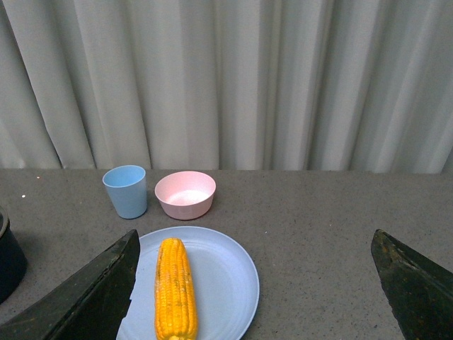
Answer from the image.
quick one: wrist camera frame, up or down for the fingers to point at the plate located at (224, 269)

Down.

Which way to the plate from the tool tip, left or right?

Left.

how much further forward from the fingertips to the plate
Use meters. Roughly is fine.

0.22 metres.

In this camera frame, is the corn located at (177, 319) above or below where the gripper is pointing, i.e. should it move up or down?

Down.

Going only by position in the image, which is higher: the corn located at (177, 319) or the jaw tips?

The jaw tips.

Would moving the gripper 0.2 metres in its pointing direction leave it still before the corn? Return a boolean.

False

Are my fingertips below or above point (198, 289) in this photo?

Above.

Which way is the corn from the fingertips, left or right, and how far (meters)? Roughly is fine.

0.06 metres to the left.

